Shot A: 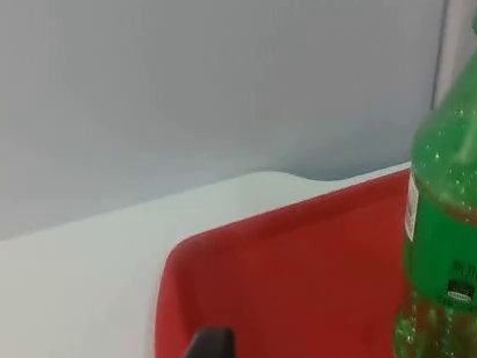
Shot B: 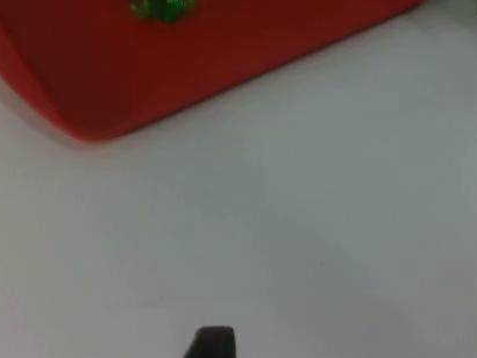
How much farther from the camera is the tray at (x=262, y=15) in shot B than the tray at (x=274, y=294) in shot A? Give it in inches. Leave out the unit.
7.5
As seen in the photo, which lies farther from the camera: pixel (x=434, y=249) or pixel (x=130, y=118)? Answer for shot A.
pixel (x=130, y=118)
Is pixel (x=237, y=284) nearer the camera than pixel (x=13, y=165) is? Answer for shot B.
yes
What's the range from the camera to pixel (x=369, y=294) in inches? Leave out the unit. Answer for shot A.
16.6
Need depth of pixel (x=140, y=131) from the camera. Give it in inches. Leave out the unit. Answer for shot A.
17.7
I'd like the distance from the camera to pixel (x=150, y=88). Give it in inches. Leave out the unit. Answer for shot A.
16.9
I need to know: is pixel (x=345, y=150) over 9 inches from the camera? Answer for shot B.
yes
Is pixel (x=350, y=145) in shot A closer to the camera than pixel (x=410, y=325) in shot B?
no
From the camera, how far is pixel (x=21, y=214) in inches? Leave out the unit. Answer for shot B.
19.3
